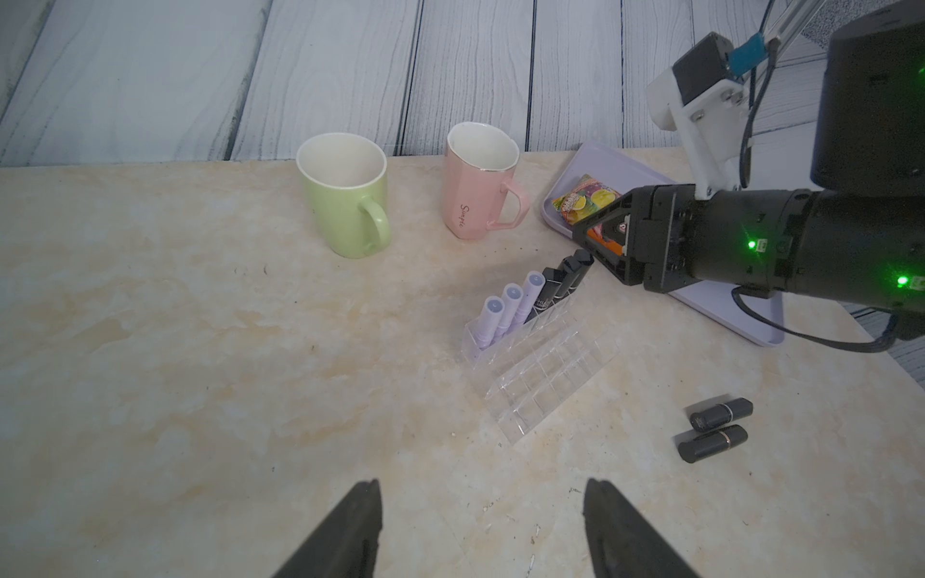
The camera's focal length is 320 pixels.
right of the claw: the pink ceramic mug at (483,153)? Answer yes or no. Yes
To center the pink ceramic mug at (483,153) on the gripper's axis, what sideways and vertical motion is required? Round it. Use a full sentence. In the end effector's frame, pointing the fingers straight at the pink ceramic mug at (483,153) calls for a shift of 1 centimetre to the right and 7 centimetres up.
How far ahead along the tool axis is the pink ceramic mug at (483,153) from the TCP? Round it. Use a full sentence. Moving straight along its axis, the tool tip reaches the level of the pink ceramic mug at (483,153) after 36 centimetres.
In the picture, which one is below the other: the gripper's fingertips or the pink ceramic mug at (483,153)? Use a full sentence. The gripper's fingertips appear below the pink ceramic mug at (483,153) in the picture.
